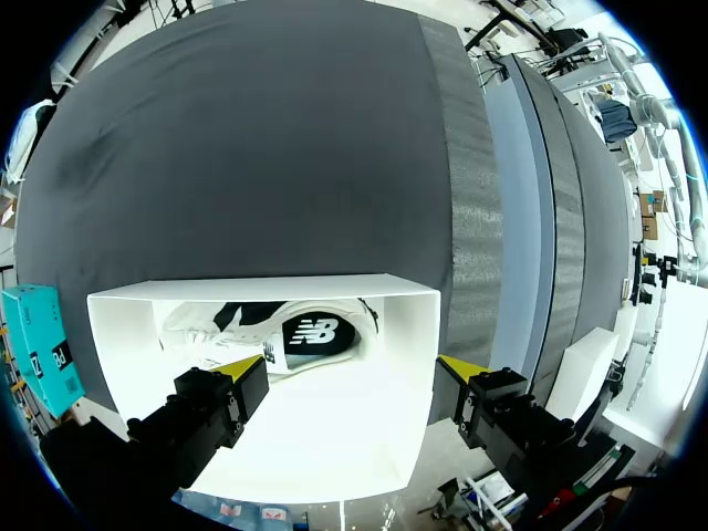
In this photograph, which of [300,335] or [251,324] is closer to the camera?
[251,324]

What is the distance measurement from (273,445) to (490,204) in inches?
23.17

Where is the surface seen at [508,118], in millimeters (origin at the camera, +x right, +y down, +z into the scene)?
(459, -448, 461)

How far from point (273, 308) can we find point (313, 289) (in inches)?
1.91

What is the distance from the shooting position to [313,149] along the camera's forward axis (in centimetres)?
29.5

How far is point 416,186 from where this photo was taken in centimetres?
32.9

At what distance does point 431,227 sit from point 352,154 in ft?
0.530

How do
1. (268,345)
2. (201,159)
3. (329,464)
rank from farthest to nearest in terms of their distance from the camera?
(329,464)
(201,159)
(268,345)

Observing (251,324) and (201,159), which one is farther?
(201,159)

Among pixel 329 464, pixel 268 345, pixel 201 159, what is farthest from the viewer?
pixel 329 464

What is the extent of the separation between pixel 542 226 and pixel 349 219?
545 millimetres

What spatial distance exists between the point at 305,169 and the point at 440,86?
320 mm

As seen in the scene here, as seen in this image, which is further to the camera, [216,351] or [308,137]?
[308,137]

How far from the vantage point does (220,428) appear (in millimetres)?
54

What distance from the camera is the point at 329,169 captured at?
11.89 inches

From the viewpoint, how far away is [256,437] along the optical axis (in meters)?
0.312

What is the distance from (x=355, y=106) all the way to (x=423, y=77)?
0.555ft

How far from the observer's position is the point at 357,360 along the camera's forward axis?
246mm

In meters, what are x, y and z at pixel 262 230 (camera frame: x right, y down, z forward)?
(-0.119, -0.054, 0.293)

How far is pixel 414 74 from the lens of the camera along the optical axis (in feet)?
1.014

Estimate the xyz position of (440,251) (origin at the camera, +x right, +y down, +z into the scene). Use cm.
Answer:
(13.9, -3.1, 34.7)

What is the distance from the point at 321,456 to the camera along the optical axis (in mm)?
303

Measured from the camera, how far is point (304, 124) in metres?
0.287
